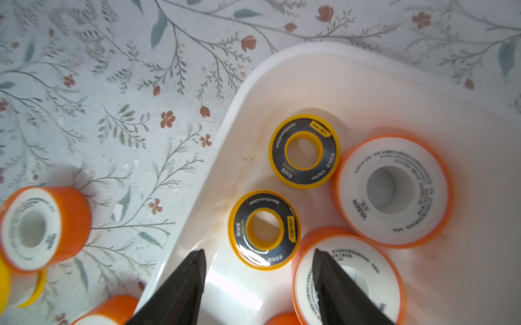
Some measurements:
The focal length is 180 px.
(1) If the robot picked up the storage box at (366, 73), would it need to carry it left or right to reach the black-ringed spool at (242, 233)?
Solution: left
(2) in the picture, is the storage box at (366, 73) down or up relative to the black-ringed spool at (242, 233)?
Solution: up
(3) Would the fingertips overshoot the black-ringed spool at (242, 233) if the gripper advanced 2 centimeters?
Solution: nope
